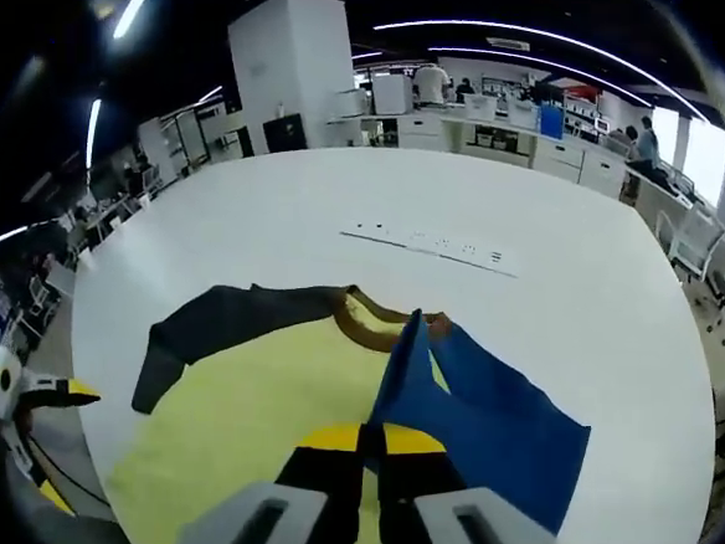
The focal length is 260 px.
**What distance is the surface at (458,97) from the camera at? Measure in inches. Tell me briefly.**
Measured from the camera, the surface at (458,97) is 185.0 inches away.

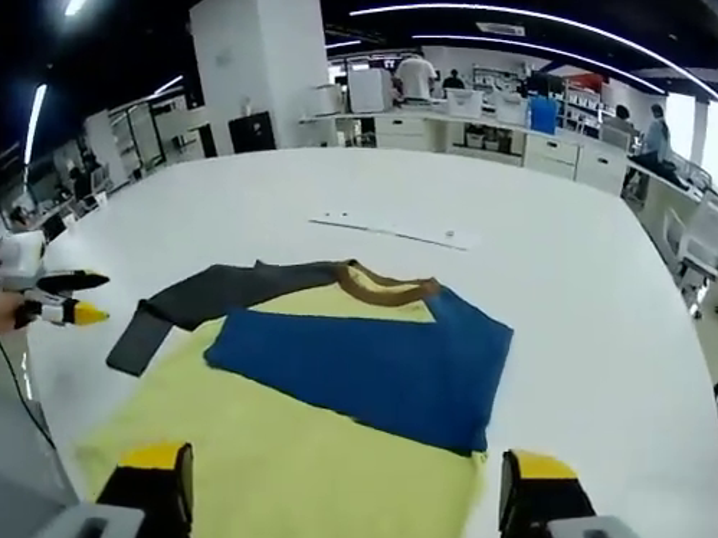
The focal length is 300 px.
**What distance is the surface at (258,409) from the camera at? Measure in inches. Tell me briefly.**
Measured from the camera, the surface at (258,409) is 9.7 inches away.

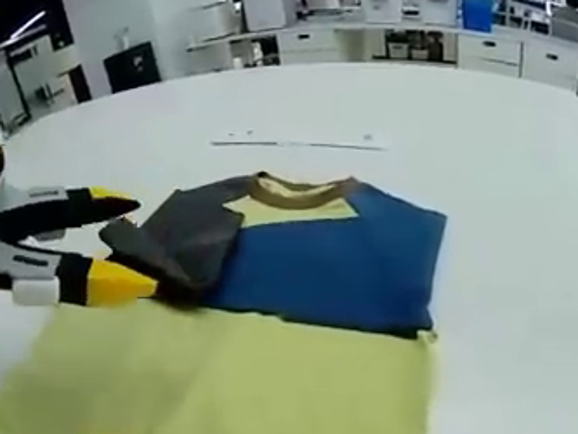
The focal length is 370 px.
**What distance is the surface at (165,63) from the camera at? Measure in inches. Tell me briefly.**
Measured from the camera, the surface at (165,63) is 101.6 inches away.

